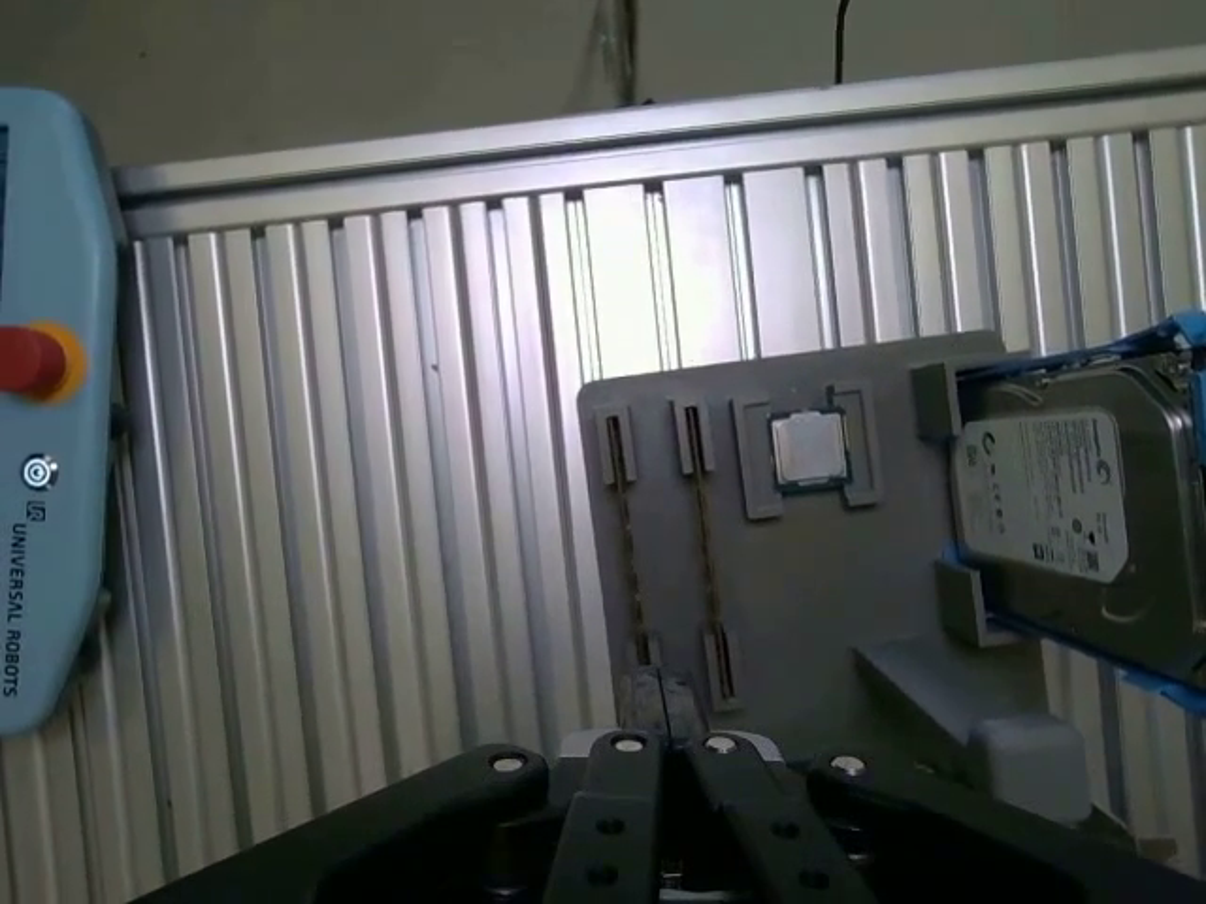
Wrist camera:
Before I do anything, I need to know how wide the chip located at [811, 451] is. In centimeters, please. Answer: 3.3 cm
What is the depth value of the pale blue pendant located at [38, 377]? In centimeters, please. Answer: 31.7 cm
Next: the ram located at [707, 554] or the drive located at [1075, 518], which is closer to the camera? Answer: the drive
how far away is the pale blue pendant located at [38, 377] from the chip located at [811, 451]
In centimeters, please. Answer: 34.1 cm
